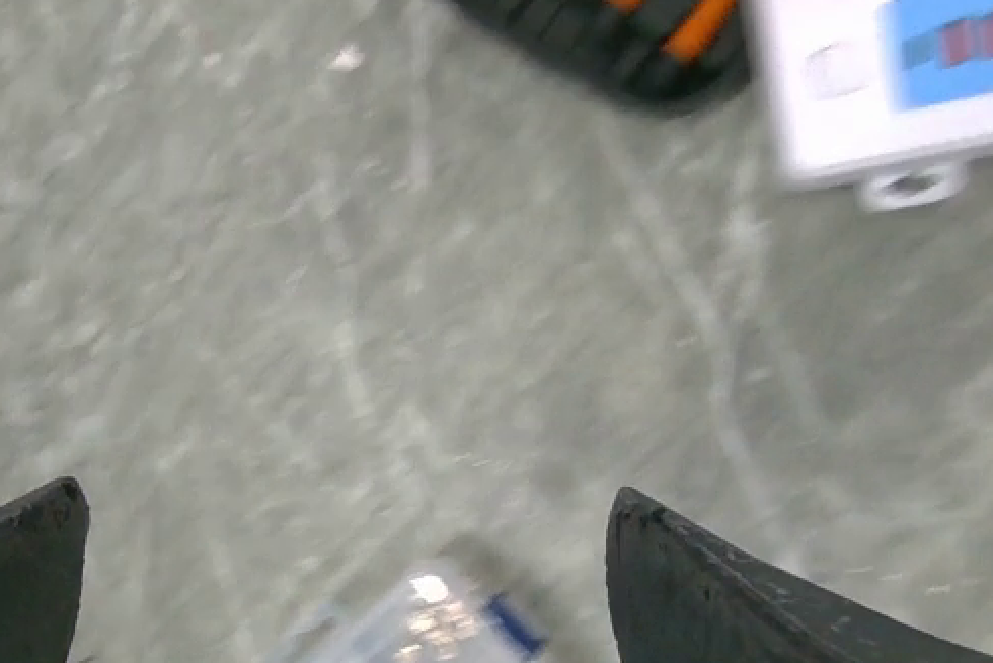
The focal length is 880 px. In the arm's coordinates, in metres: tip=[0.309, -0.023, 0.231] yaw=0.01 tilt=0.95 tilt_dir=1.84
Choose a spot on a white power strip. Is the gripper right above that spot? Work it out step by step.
White power strip: pixel (917, 49)
Going straight down, the gripper lands at: (550, 450)
Offset right in the image ≈ 0.119 m
Offset up in the image ≈ 0.125 m
Image right, in the arm's axes = (cos(yaw), sin(yaw)) = (cos(0.01), sin(0.01)) = (1.000, 0.010)
Image up, in the arm's axes = (-sin(yaw), cos(yaw)) = (-0.010, 1.000)
Move = offset right · image right + offset up · image up = 0.119 · (1.000, 0.010) + 0.125 · (-0.010, 1.000) = (0.118, 0.126) m
Goal = tip + move = (0.309, -0.023) + (0.118, 0.126) = (0.427, 0.103) m
Length of the move = √(0.118² + 0.126²) = 0.173 m
Lined up (within 0.02 m)? 0.173 ≥ 0.02, so no
